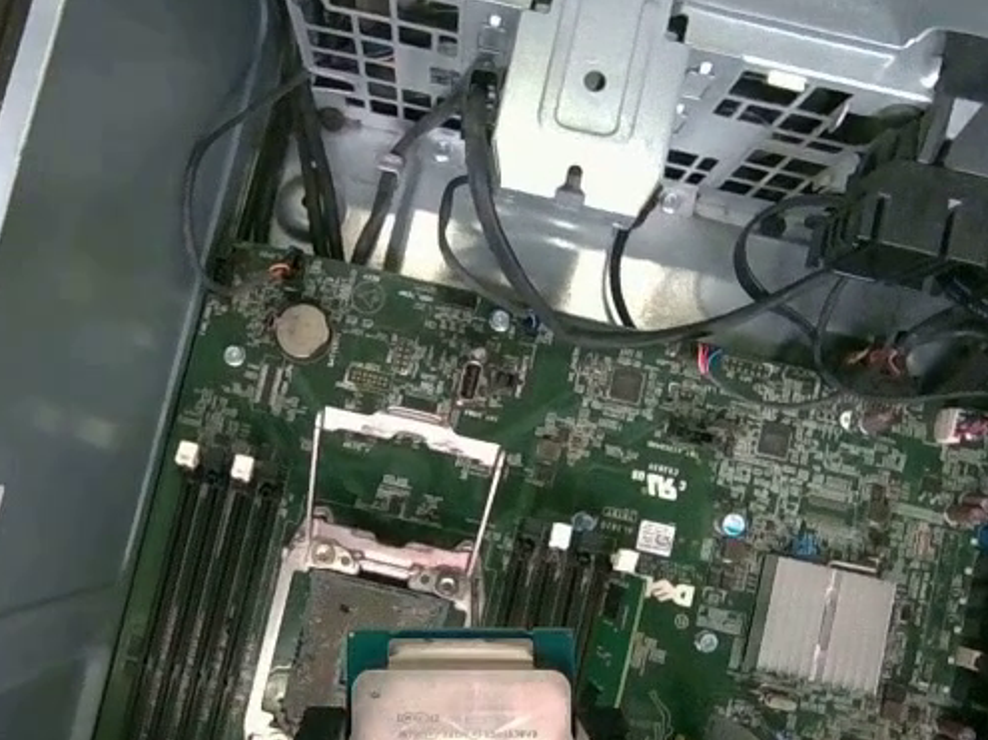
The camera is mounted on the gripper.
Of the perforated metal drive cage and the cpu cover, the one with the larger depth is the cpu cover.
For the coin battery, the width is 21mm.
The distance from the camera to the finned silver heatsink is 279mm.
